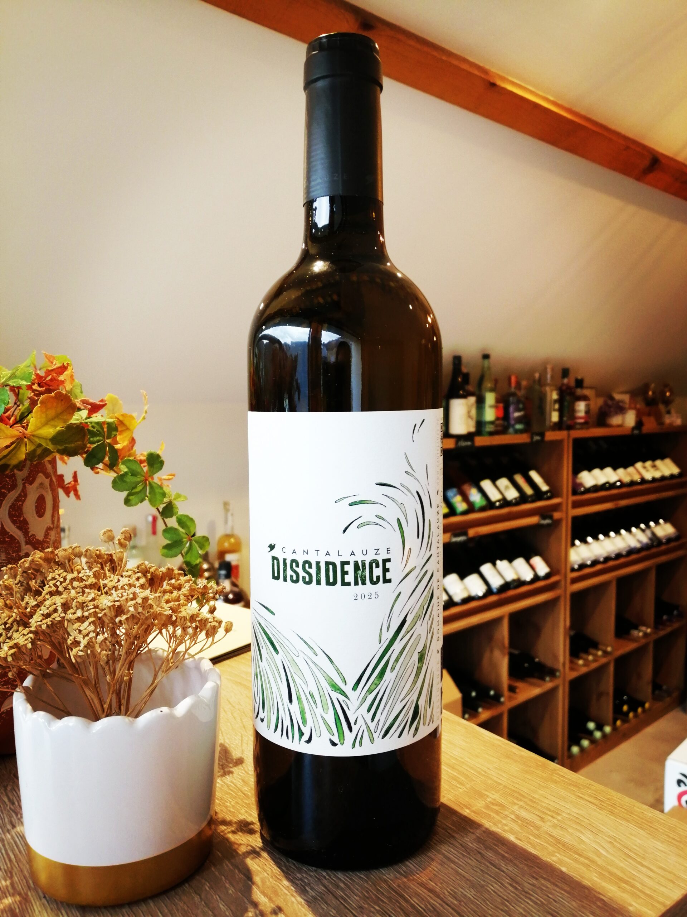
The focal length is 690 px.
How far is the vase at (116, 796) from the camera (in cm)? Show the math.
Edges: (68, 681), (70, 903)
Physical size ≈ 8.3 cm
Size in pixels = √((70 − 68)² + (903 − 681)²) = 222 px
Distance = focal length × physical size / size in pixels = 690 × 8.3 / 222 = 25.8 cm
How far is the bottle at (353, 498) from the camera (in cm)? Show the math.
Edges: (343, 31), (343, 866)
Physical size ≈ 32.9 cm
Size in pixels = 866 − 31 = 835 px
Distance = focal length × physical size / size in pixels = 690 × 32.9 / 835 = 27.2 cm
